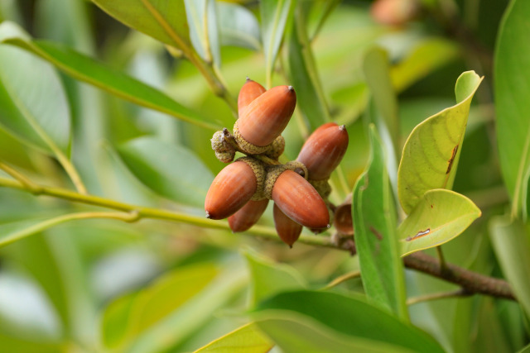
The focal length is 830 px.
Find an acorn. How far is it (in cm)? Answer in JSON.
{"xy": [266, 116], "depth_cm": 22.0}
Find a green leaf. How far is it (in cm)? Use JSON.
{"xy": [378, 234], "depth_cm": 22.3}
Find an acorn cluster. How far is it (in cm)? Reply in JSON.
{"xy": [267, 171], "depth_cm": 23.1}
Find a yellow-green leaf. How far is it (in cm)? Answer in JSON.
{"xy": [436, 147], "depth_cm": 21.6}
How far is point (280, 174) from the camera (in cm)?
22.7
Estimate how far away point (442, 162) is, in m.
0.219
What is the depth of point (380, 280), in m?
0.223
